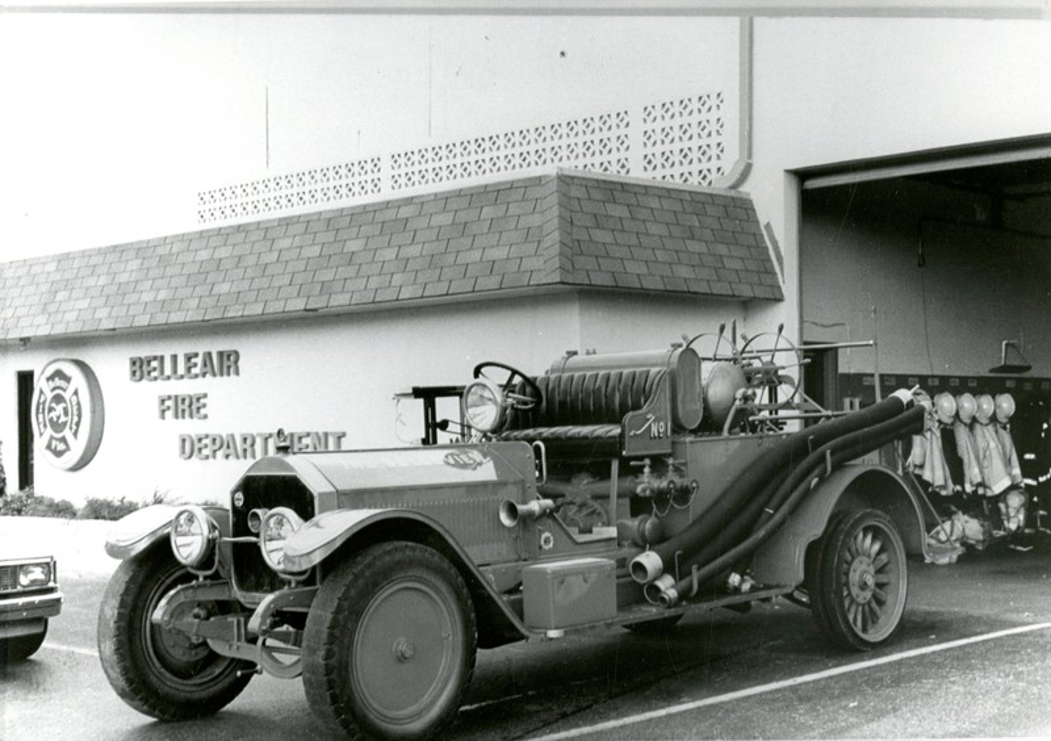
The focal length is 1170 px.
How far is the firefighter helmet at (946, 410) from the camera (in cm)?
1263.3
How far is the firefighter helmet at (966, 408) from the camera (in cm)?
1281.2
